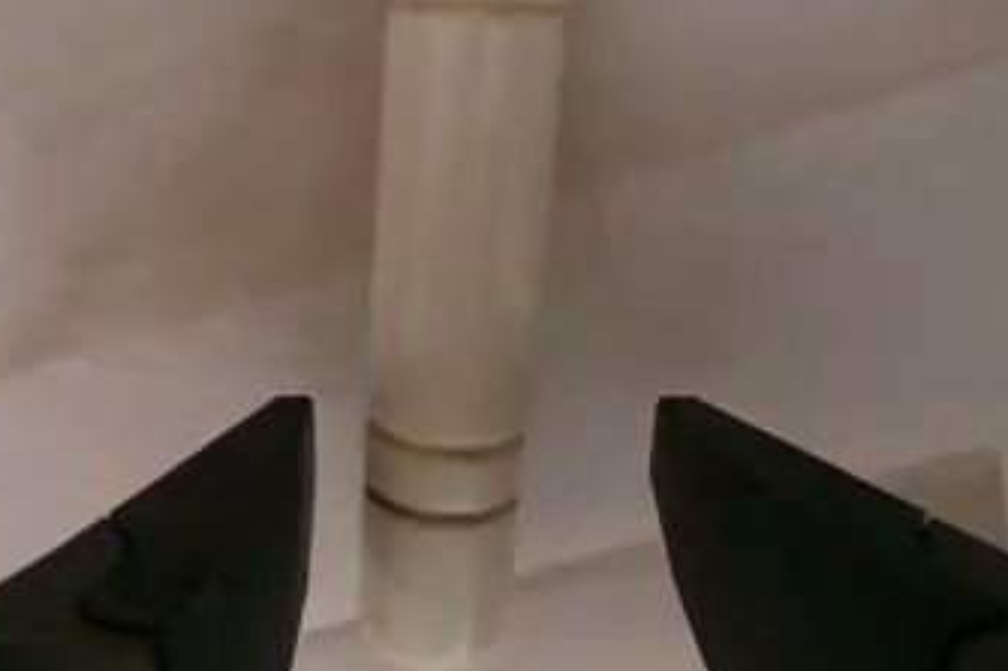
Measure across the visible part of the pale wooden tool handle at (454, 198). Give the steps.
Real span ≈ 1.7 cm
Edges: (378, 194), (552, 204)
Span in the image = √((552 - 378)² + (204 - 194)²) = 174 px
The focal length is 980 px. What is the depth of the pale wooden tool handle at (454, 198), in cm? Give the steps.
Distance = focal length · real span / span in the image = 980 · 1.7 / 174 = 9.6 cm
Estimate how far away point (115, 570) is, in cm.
6.7
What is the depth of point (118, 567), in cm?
6.8
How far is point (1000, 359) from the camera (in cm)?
11.5
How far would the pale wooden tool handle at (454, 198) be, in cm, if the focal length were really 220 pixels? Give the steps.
Distance = focal length · real span / span in the image = 220 · 1.7 / 174 = 2.1 cm
